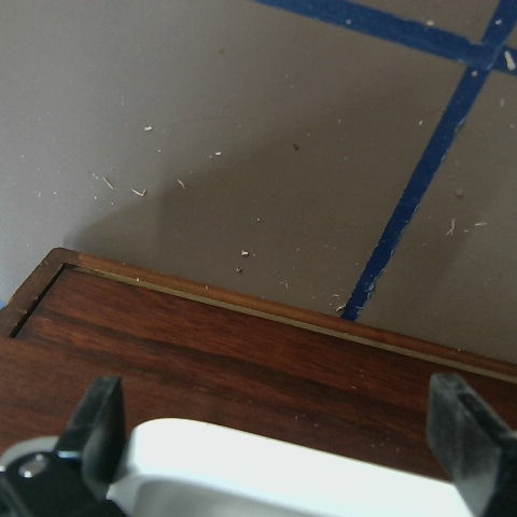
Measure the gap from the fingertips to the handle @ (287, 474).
2.8 centimeters
